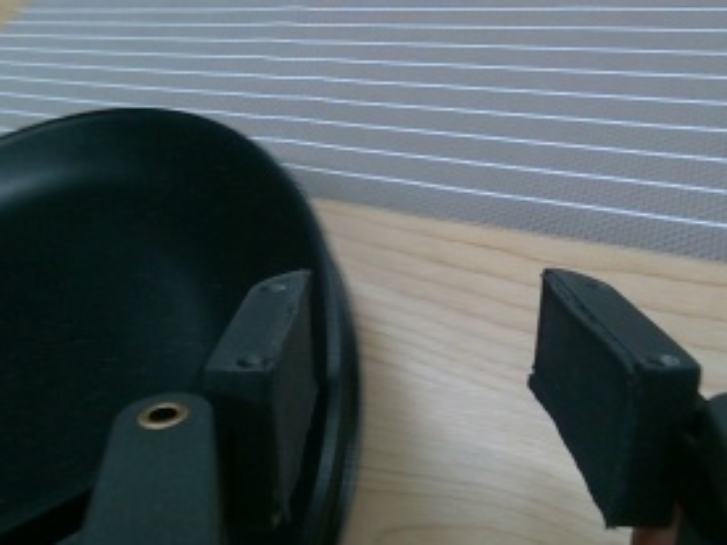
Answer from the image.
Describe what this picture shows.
A gripper's two dark jaws are held over a light wooden surface, with one jaw inside the rim of a dark, round, pan-like vessel and a grey mat with white stripes behind.
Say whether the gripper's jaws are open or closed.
They are open.
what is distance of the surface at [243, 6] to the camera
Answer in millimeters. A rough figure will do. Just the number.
307
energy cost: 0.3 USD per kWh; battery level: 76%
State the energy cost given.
0.3 USD per kWh
